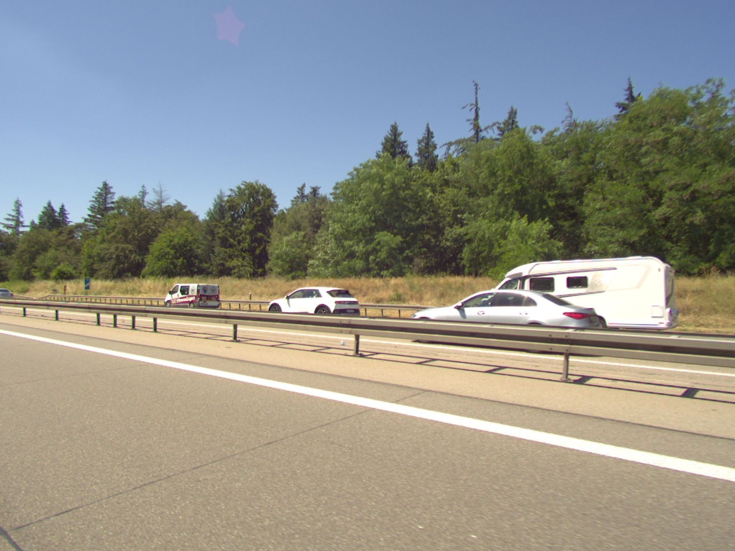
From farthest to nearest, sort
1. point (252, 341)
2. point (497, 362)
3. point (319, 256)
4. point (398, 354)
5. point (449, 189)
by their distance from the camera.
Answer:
point (319, 256)
point (449, 189)
point (252, 341)
point (398, 354)
point (497, 362)

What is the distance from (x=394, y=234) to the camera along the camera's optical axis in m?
46.0

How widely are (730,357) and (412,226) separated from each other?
38.8 meters

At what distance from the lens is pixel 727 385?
23.7 ft

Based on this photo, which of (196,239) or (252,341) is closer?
(252,341)

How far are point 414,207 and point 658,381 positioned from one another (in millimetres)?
40415

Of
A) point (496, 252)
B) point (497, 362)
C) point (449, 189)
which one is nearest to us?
point (497, 362)

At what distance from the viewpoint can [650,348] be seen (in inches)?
258

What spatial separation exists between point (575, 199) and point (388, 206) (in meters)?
16.5

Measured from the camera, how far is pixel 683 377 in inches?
321

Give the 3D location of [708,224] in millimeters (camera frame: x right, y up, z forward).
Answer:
(20598, 3002, 31368)

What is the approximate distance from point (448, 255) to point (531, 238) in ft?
49.6

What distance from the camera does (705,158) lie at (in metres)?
30.9

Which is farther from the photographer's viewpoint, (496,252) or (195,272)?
(195,272)

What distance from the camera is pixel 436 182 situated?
48510mm

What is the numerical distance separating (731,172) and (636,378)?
2659cm

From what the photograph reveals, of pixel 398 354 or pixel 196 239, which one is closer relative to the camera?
pixel 398 354

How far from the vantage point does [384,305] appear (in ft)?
61.9

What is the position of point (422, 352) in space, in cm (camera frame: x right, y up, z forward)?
(120, -165, 1100)

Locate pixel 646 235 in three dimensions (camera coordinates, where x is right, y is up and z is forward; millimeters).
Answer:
(18328, 2572, 33856)

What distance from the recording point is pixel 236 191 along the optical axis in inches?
3035

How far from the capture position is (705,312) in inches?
380

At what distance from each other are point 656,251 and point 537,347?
31414mm
